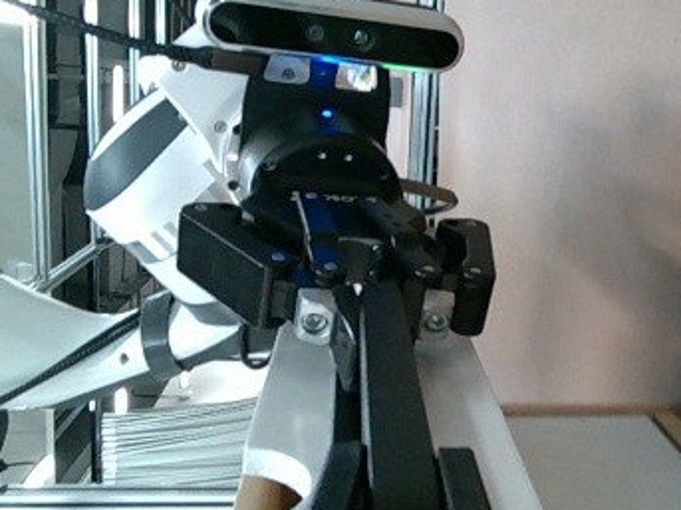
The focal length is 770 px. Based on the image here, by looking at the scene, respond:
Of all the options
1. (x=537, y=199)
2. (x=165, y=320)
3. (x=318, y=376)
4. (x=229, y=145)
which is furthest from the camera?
(x=537, y=199)

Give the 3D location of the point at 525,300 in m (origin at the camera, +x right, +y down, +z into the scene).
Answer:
(0.170, 0.042, 0.695)

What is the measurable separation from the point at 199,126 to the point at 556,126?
1.170ft

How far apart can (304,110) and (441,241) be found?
0.236 feet

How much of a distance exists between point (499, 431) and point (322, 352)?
2.85 inches

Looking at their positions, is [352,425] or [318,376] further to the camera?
[318,376]

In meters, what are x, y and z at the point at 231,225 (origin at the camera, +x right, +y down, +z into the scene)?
(-0.037, -0.011, 0.274)

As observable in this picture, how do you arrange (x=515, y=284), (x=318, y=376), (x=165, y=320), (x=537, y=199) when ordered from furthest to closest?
(x=515, y=284), (x=537, y=199), (x=165, y=320), (x=318, y=376)

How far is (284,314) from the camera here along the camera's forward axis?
0.820ft

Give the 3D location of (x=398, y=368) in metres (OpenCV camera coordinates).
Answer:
(0.014, 0.026, 0.177)

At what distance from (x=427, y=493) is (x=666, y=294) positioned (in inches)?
11.59

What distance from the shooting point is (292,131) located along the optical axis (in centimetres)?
28.4

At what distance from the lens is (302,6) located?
0.280 meters

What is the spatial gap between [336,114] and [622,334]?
0.831 feet

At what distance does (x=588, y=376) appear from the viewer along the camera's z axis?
1.673 feet

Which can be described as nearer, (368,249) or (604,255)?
(368,249)

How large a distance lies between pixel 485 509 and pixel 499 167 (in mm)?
715

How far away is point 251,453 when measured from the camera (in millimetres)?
208

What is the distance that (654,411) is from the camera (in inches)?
14.90

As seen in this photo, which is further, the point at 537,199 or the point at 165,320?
the point at 537,199

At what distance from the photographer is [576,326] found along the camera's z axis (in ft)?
1.779

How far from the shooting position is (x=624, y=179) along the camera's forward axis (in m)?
0.451

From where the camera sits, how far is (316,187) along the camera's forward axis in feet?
0.915
